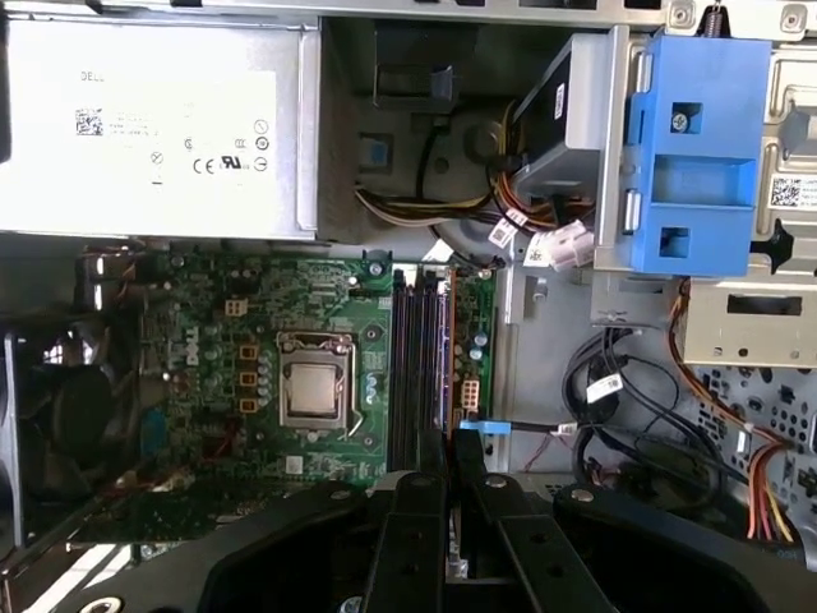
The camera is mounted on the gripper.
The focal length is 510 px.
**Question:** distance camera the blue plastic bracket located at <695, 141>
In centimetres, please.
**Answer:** Looks like 17.6 centimetres.

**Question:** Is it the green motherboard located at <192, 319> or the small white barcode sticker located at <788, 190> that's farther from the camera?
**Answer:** Farther: the green motherboard

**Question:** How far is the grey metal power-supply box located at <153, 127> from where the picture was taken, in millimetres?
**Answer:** About 187 millimetres.

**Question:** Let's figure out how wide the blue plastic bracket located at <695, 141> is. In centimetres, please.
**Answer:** 4.3 centimetres

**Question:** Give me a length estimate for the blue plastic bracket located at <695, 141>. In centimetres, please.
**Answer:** Looks like 8.2 centimetres.

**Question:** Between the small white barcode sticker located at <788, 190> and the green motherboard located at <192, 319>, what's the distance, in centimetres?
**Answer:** Best guess: 33.1 centimetres.

